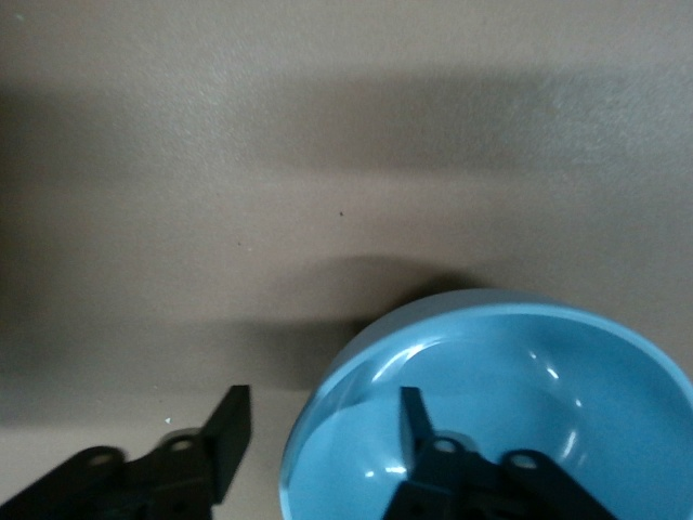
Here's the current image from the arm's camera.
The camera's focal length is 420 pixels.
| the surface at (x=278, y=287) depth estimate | 17.0 cm |
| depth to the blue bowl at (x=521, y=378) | 17.1 cm |
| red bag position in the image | no red bag in view |
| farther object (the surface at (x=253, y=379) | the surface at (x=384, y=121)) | the surface at (x=253, y=379) |
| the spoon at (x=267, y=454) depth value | no spoon visible |
